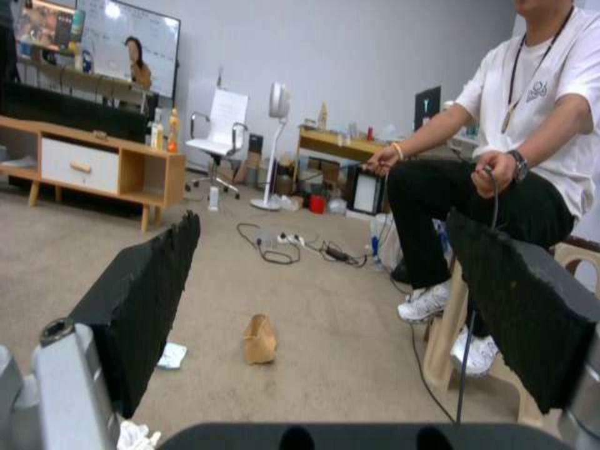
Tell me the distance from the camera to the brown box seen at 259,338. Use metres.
It's roughly 1.00 meters from the lens.
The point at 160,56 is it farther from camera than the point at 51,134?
Yes.
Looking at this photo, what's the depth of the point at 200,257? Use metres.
1.72 meters, roughly.
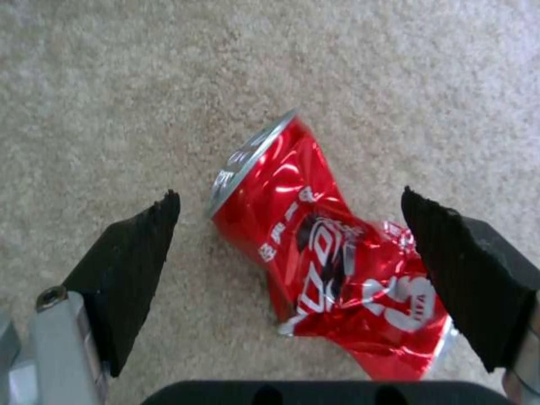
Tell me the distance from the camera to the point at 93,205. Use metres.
It's roughly 0.13 meters from the lens.
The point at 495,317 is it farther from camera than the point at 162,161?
No.
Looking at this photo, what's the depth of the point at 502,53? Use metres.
0.24 meters, roughly.
